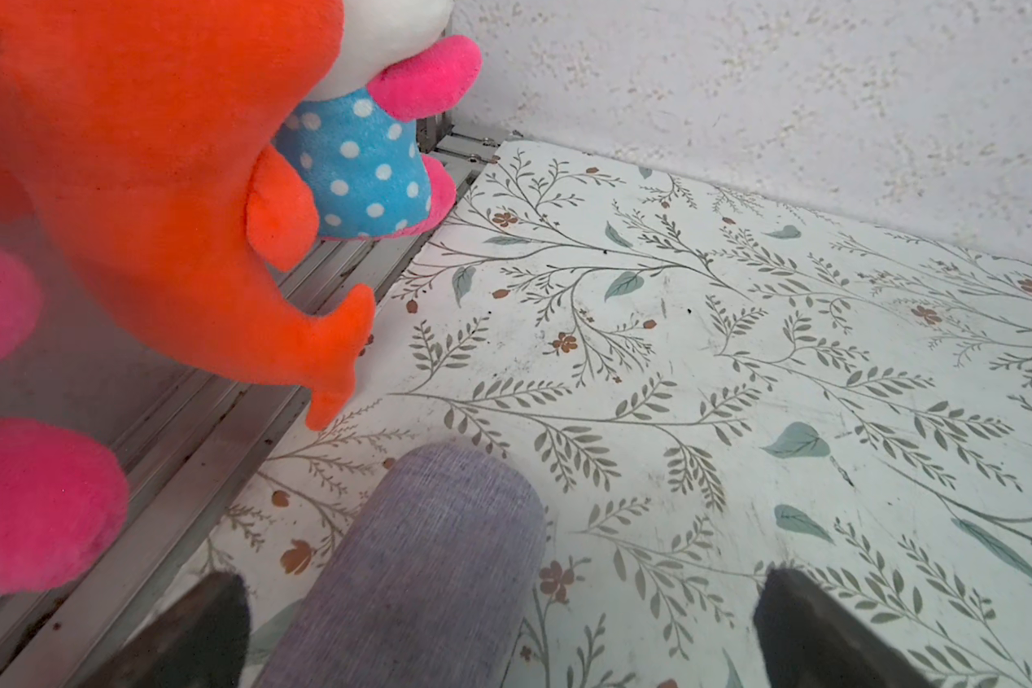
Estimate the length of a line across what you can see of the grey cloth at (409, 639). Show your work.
True size ≈ 6.1 cm
Endpoints: (305, 601), (503, 674)
Apparent size = √((503 - 305)² + (674 - 601)²) = 211 px
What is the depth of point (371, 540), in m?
0.176
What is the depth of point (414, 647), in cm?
15.4
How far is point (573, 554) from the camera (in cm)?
21.0
